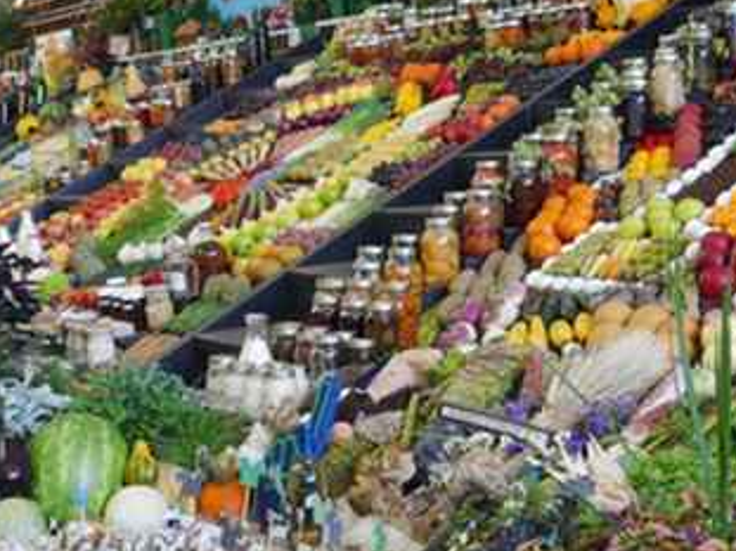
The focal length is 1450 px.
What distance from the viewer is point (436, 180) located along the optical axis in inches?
226

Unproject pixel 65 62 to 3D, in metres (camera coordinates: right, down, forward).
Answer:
(-2.60, -1.83, 12.66)

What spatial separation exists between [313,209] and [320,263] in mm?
754

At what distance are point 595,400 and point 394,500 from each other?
0.60m

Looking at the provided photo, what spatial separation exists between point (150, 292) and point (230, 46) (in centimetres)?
487

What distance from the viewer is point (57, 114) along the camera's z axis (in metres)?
11.8

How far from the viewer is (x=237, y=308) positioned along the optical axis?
5322 mm

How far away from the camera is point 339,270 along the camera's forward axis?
17.5 feet

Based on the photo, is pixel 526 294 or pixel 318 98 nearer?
pixel 526 294

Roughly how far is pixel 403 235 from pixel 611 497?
10.6ft

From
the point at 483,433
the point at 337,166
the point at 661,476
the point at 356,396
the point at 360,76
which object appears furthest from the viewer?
the point at 360,76

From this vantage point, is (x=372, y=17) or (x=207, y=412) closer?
(x=207, y=412)

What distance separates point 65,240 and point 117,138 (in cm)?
215

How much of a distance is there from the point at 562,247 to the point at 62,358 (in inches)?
64.0

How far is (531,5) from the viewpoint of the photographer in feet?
23.6

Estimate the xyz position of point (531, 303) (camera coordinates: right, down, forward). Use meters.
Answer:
(0.49, 0.09, 4.34)

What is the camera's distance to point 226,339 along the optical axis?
16.7ft

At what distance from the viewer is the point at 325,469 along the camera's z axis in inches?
130

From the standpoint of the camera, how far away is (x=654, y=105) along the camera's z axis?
17.6 feet

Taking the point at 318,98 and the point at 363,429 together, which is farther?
the point at 318,98

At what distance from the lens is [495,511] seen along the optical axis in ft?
7.70

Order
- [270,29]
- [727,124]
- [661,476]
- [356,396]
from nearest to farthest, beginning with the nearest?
[661,476] → [356,396] → [727,124] → [270,29]

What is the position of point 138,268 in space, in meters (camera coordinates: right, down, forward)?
(-1.02, -0.03, 6.57)
